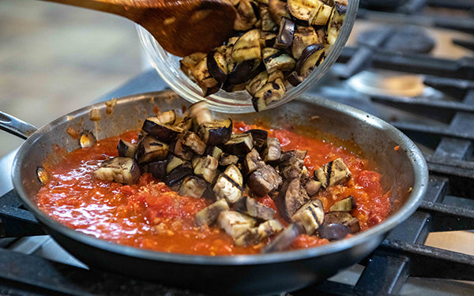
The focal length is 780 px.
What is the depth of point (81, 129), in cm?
73.0
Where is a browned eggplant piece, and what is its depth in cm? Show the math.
Location: (259, 233)
Edge pixels: (235, 243), (280, 223)
Span in the image = sqrt((280 - 235)**2 + (243 - 223)**2) = 49 px
Real span ~ 3.6 cm
Distance from the camera = focal length * real span / span in the image = 780 * 3.6 / 49 = 57.3 cm
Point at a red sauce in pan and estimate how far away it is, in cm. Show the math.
Location: (178, 212)
Edge pixels: (40, 205), (386, 196)
Span in the image = sqrt((386 - 40)**2 + (205 - 196)**2) = 346 px
Real span ~ 27.4 cm
Distance from the camera = focal length * real span / span in the image = 780 * 27.4 / 346 = 61.8 cm
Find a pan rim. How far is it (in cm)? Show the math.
Location: (242, 258)
Edge pixels: (28, 207), (426, 189)
Span in the image = sqrt((426 - 28)**2 + (207 - 189)**2) = 398 px
Real span ~ 26.7 cm
Distance from the camera = focal length * real span / span in the image = 780 * 26.7 / 398 = 52.3 cm
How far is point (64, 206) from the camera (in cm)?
61.6
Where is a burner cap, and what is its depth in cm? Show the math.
Location: (403, 39)
Edge pixels: (358, 35), (434, 43)
Span in the image = sqrt((434 - 358)**2 + (43 - 35)**2) = 76 px
Real span ~ 10.9 cm
Distance from the camera = focal length * real span / span in the image = 780 * 10.9 / 76 = 111.9 cm
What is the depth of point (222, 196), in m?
0.608
